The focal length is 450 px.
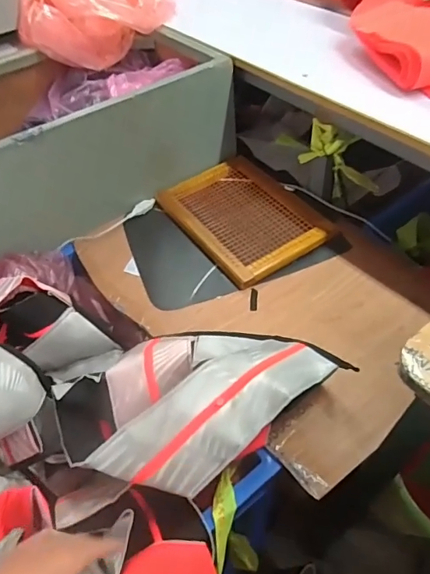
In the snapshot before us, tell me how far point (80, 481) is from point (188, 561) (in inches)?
8.88

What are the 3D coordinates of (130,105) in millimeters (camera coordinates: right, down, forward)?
(-158, -339, 838)

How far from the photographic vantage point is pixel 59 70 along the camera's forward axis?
1074mm

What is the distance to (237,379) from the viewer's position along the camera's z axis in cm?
62.3

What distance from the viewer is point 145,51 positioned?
111.3 cm

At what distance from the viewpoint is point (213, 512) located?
581 millimetres

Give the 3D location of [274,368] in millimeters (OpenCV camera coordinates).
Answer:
(85, 116, 639)

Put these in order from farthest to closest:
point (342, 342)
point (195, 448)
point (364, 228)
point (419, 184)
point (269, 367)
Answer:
1. point (419, 184)
2. point (364, 228)
3. point (342, 342)
4. point (269, 367)
5. point (195, 448)

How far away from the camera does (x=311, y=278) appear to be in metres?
0.834

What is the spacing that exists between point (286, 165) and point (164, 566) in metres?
0.840

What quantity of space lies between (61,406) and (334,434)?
15.67 inches

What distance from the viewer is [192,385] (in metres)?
0.612

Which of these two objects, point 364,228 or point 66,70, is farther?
point 66,70

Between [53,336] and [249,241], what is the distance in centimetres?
39.7

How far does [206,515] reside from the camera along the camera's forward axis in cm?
58.0

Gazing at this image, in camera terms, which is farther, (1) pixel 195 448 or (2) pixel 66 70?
(2) pixel 66 70

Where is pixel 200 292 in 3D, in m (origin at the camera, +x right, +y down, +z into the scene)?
(-0.027, 0.011, 0.830)

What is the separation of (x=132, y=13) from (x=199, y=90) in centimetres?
29.4

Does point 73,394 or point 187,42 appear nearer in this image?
point 73,394

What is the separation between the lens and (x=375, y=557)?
0.915 meters

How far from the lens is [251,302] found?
0.800 meters

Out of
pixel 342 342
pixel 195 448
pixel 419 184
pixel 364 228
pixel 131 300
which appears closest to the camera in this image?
pixel 195 448

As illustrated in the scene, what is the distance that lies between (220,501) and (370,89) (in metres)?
0.716
